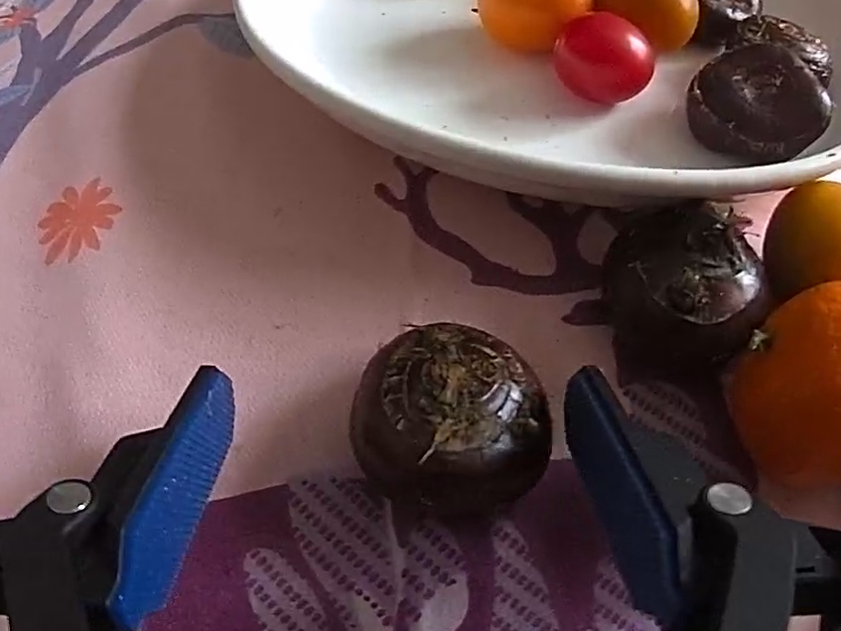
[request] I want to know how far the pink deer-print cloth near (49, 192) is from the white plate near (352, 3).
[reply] 5.5 inches
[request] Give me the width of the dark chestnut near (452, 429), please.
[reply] 1.5 inches
